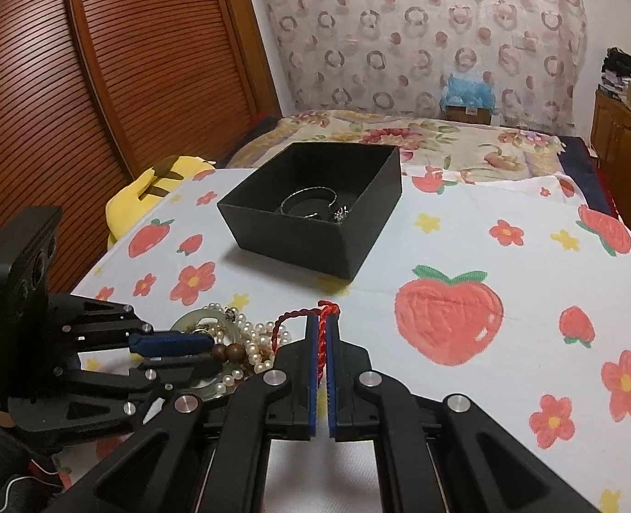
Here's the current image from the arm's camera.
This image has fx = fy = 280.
Input: distance from camera to the worktop at pixel [483, 237]? No need to be exact. Don't use digits. If something is missing from the image, reply absent.
Output: two hundred seventeen millimetres
Input: Find out if the spot at pixel [227, 403] is farther than 100 millimetres from the camera
Output: no
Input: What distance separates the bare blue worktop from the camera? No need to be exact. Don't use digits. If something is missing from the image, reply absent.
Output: absent
